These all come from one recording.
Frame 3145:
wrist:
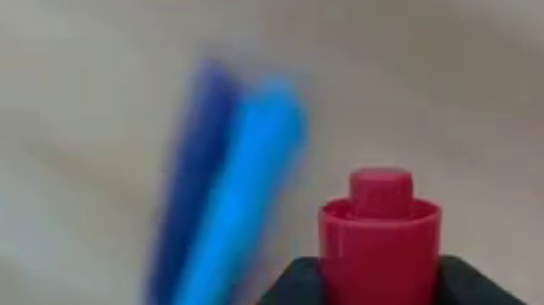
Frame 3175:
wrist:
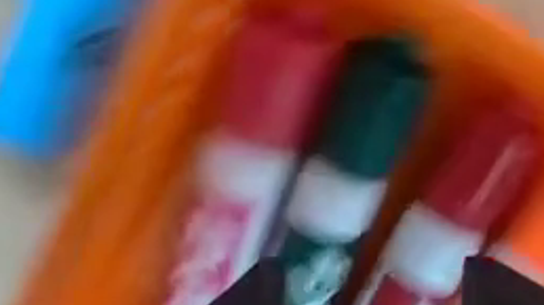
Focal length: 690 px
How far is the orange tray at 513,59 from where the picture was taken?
Roughly 0.094 m
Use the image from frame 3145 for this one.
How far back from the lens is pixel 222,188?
Roughly 0.201 m
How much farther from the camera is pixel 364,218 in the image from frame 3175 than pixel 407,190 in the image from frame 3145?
0.029 m
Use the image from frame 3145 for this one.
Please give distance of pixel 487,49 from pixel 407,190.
Roughly 0.086 m
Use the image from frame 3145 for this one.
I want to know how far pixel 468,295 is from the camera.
Roughly 0.088 m
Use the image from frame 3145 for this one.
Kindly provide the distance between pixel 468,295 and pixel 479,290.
Roughly 0.003 m
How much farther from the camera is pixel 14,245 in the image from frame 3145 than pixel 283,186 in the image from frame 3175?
0.103 m
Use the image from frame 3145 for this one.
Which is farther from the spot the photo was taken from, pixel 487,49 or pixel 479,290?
Pixel 487,49
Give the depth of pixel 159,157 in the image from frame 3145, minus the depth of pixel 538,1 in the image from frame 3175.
0.076 m
